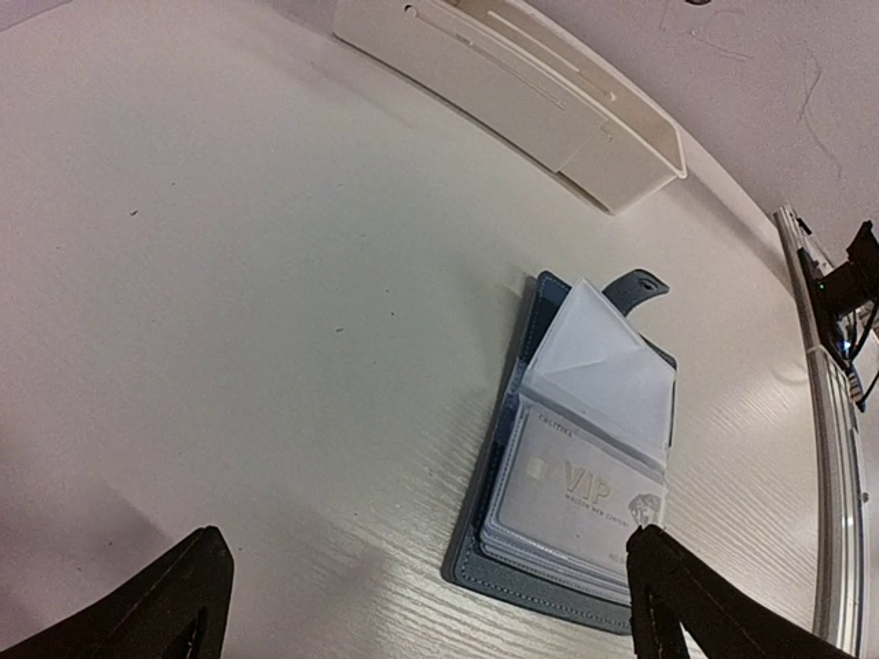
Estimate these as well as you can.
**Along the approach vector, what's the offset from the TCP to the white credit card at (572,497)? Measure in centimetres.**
Around 6.7cm

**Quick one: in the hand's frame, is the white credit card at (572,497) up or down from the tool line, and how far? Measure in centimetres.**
5.2cm down

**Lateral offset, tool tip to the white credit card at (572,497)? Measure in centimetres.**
5.9cm to the right

